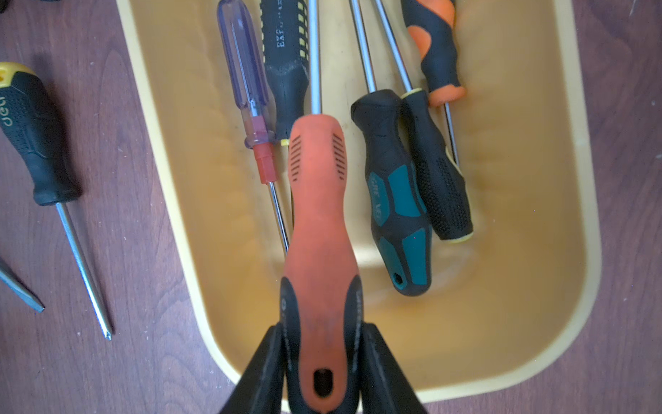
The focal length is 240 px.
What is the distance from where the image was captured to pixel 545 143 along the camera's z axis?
10.1cm

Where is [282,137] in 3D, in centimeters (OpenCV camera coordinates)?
(-2.9, -3.8, 13.9)

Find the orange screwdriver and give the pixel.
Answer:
(319, 214)

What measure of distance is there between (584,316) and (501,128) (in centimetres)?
8.1

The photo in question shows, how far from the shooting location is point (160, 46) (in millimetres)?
104

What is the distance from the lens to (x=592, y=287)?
9.6 centimetres

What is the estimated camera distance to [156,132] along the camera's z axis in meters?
0.097

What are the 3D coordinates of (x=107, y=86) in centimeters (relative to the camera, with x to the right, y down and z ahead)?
(-15.5, -7.8, 16.1)

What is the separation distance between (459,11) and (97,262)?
0.281m

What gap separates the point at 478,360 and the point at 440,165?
0.087 metres

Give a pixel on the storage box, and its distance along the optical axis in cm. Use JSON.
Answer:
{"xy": [549, 289], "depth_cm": 10.8}

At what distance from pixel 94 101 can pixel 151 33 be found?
108 mm

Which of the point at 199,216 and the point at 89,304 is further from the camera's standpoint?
the point at 89,304

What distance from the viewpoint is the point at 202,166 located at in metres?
0.118

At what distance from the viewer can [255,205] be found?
0.512 ft

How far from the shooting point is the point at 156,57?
0.100 m

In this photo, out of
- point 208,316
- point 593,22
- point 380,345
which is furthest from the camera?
point 593,22

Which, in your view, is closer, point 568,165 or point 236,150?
point 568,165

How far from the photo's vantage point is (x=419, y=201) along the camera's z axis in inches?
5.14
